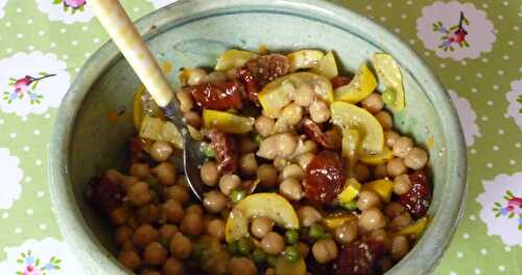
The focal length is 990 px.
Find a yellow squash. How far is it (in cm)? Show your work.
Position in the image: (259, 209)
Endpoints: (227, 222), (291, 206)
Span in pixels = √((291 − 227)² + (222 − 206)²) = 66 px
Actual span ≈ 4.1 cm
Distance = focal length × actual span ÷ span in pixels = 990 × 4.1 ÷ 66 = 61.5 cm
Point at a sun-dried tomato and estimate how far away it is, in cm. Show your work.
Position in the image: (324, 178)
Endpoints: (317, 204), (331, 152)
Span in pixels = √((331 − 317)² + (204 − 152)²) = 54 px
Actual span ≈ 3.3 cm
Distance = focal length × actual span ÷ span in pixels = 990 × 3.3 ÷ 54 = 60.5 cm
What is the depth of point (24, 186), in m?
0.668
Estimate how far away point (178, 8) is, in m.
0.623
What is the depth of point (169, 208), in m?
0.623
